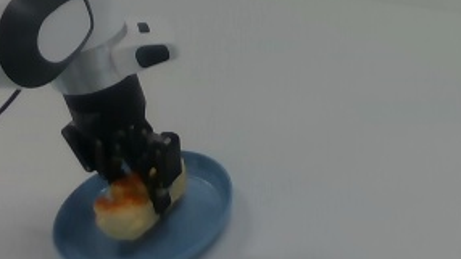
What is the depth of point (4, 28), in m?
0.817
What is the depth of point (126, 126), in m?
0.993
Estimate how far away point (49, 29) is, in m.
0.842
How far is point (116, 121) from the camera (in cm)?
98.5
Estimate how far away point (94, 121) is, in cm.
97.9
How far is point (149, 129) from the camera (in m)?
1.017
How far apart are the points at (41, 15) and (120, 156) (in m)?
0.250
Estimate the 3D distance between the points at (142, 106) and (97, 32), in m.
0.110
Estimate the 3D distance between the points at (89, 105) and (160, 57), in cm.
8.4
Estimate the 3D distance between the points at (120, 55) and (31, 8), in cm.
13.4
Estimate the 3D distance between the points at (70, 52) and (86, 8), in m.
0.045
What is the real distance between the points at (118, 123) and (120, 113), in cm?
1.1
